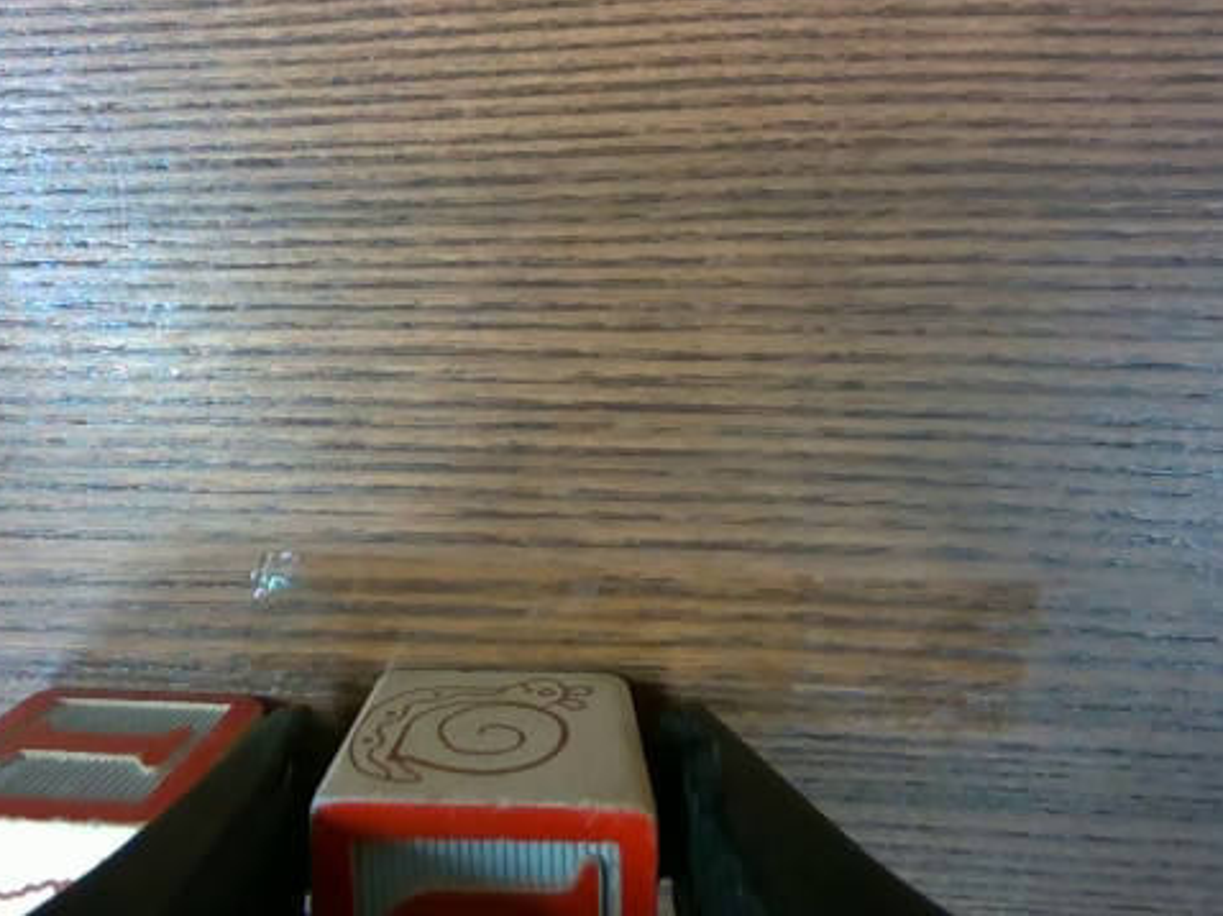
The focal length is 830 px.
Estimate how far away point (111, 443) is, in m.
0.10
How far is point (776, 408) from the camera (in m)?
0.09
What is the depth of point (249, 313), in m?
0.10
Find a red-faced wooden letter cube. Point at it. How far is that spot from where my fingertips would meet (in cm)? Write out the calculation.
Where the fingertips would meet: at (488, 752), depth ≈ 9.5 cm
Red-faced wooden letter cube: at (482, 802), depth ≈ 7.3 cm
Ahead = object depth − fingertip depth = 7.3 − 9.5 = -2.2 cm
Right of the fingertips ≈ 0.0 cm
Down from the fingertips ≈ -0.3 cm
Straight-line distance = √(ahead² + right² + down²) = √((-2.2)² + 0.0² + (-0.3)²) = 2.2 cm
